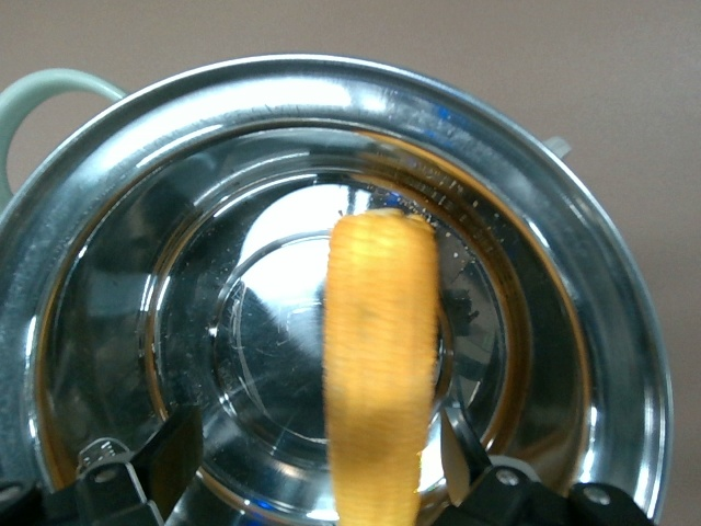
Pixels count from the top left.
How far does the TCP still need to travel forward to reach the level of the perforated steel steamer pot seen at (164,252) (cm)?
About 4.0 cm.
Can you confirm the jaws are lined up with the corn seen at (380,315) to within 2 cm? Write 1 for yes and 0 for no.
0
Which horizontal and vertical shift centers the end effector on the perforated steel steamer pot (cm)?
7.6 cm to the left, 6.1 cm up.
How far into the scene is the corn, counting from the camera (cm)?
About 16.2 cm.
